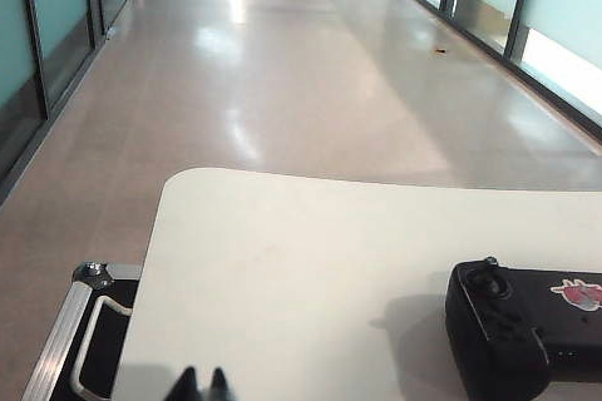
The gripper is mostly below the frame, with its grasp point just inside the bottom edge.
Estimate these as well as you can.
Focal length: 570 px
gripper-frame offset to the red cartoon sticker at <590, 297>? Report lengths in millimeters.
Move 245 millimeters right, 204 millimeters down and 249 millimeters forward.
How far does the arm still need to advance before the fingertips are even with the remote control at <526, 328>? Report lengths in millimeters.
204 millimeters from the fingertips.
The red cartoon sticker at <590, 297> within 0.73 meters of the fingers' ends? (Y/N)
Y
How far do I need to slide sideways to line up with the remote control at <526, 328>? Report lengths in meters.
Just about 0.179 meters right.
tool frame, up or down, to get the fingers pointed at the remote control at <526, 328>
In the gripper frame, pointing straight at the remote control at <526, 328> requires the gripper to move down.
